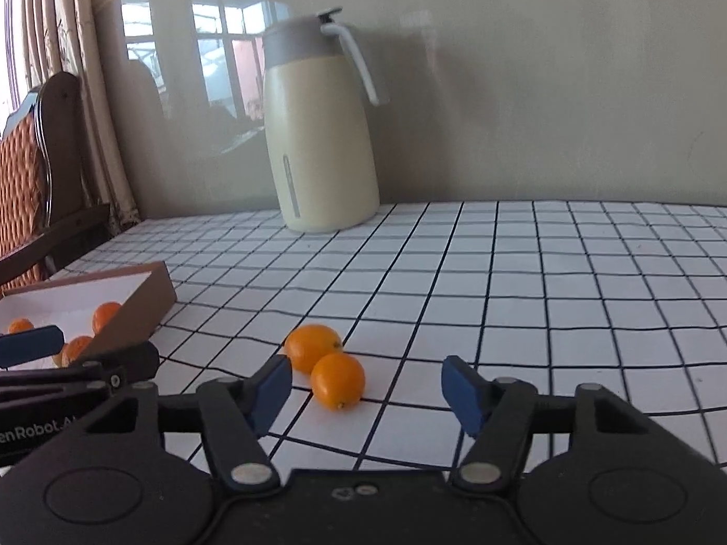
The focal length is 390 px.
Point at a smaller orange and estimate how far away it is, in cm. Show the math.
Location: (338, 379)
Endpoints: (329, 354), (346, 406)
Span in pixels = sqrt((346 - 329)^2 + (406 - 354)^2) = 55 px
True span: about 3.1 cm
Distance = focal length * true span / span in pixels = 390 * 3.1 / 55 = 22.0 cm
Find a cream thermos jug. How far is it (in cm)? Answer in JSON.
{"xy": [320, 152], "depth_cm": 43.4}
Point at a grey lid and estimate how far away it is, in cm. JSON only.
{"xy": [294, 39], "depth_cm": 38.3}
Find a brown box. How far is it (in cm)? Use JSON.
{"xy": [65, 302], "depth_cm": 37.5}
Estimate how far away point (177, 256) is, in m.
0.495
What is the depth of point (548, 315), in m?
0.259
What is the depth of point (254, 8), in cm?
49.8
